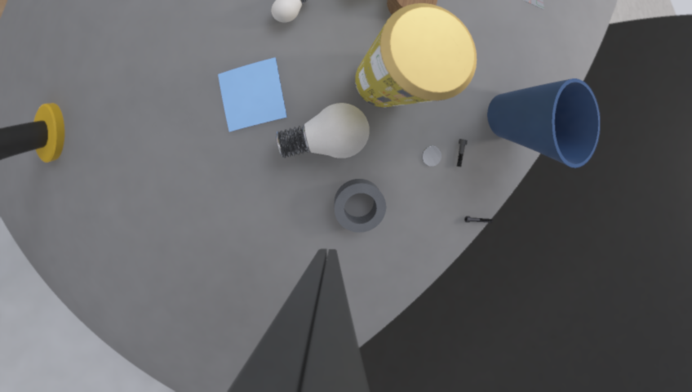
The gripper-frame move from the fingertips to the bolt at pixel (461, 151) is 13.0 cm right, 4.2 cm up and 13.4 cm forward.
Of the roll of tape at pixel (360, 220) and the bolt at pixel (476, 220), the one closer to the gripper's fingertips is the roll of tape.
Along the gripper's own axes, the coin is offset from the fingertips by 9.8 cm right, 3.5 cm up and 13.7 cm forward.
The fingertips lie closer to one of the bulb at pixel (327, 133) and the bulb at pixel (286, 10): the bulb at pixel (327, 133).
The lateral shift required before the jaws line up with the tile is 8.1 cm left.
